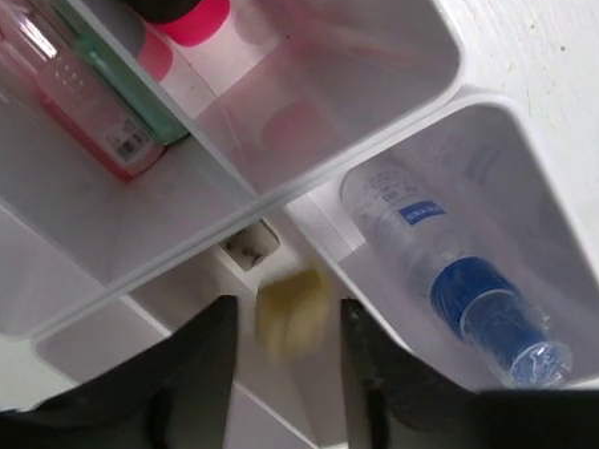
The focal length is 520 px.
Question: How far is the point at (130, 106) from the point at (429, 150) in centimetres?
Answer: 11.0 centimetres

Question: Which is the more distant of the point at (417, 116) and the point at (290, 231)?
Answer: The point at (290, 231)

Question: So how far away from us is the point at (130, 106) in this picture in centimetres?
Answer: 19.2 centimetres

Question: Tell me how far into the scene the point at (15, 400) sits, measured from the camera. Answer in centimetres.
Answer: 25.2 centimetres

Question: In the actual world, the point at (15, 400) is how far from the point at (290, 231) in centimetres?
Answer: 15.9 centimetres

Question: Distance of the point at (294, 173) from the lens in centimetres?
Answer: 11.4 centimetres

